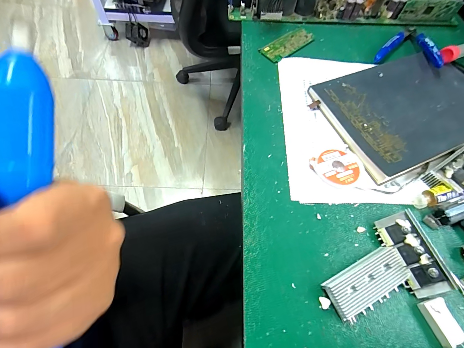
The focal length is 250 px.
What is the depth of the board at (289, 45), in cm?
36.4
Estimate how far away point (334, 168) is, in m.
0.265
